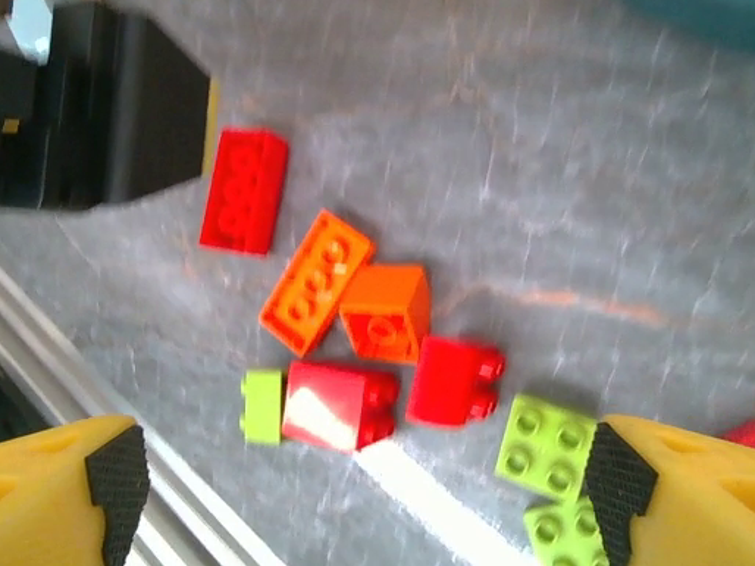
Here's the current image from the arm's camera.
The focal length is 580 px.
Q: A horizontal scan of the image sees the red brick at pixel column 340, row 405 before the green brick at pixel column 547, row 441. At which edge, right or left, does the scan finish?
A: Right.
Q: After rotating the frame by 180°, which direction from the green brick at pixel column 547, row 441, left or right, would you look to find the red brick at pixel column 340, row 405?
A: Right.
